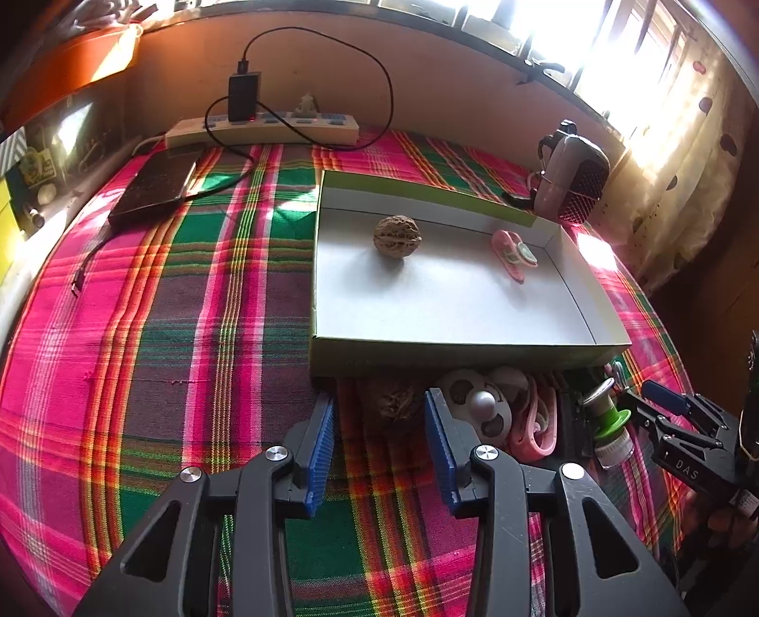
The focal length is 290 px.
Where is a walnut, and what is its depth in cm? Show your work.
Pixel: (397, 236)
Endpoints: (376, 247), (417, 226)
Size in the image = sqrt((417 - 376)**2 + (247 - 226)**2) = 46 px
Physical size ~ 3.1 cm
Depth = focal length * physical size / size in the image = 290 * 3.1 / 46 = 19.5 cm
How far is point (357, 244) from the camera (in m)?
0.202
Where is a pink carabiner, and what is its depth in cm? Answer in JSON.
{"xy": [536, 423], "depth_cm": 13.3}
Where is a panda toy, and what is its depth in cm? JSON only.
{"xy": [479, 408], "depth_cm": 12.3}
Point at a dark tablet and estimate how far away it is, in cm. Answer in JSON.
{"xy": [157, 188], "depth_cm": 18.2}
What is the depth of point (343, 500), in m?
0.109
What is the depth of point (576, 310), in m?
0.229
